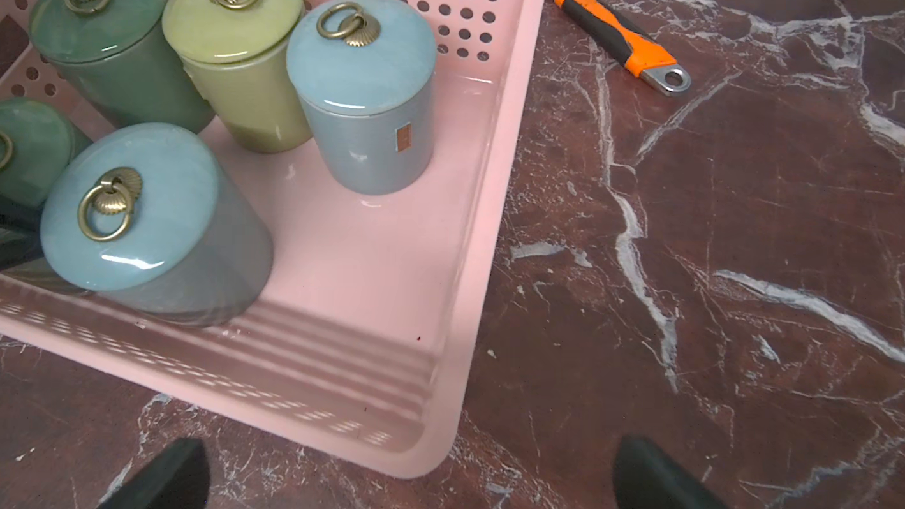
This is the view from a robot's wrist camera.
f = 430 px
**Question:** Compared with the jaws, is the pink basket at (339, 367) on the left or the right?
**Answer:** Left.

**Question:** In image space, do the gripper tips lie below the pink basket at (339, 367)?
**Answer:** Yes.

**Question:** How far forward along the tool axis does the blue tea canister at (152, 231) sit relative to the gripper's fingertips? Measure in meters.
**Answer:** 0.099m.

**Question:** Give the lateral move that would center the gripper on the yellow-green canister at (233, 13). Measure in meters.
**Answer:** 0.095m left.

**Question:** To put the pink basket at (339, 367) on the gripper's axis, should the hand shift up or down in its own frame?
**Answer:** Down.

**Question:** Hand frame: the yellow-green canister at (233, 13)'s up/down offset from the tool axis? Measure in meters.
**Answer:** 0.074m up.

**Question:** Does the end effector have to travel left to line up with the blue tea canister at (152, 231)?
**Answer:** Yes.

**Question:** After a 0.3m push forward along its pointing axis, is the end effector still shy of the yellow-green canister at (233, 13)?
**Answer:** No.

